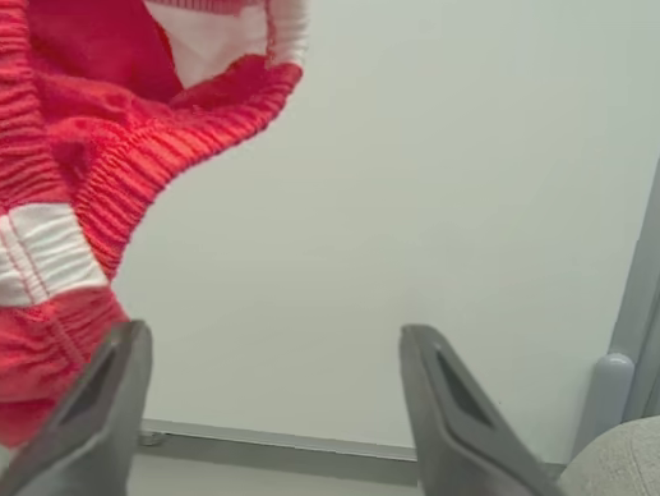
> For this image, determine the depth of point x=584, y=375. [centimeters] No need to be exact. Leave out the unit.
69
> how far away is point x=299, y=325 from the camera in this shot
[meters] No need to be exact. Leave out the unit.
0.70
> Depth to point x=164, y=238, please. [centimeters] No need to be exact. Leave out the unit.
67
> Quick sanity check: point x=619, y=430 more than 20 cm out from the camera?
Yep
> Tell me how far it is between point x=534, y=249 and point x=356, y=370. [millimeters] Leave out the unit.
226
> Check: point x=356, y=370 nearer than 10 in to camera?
Nope
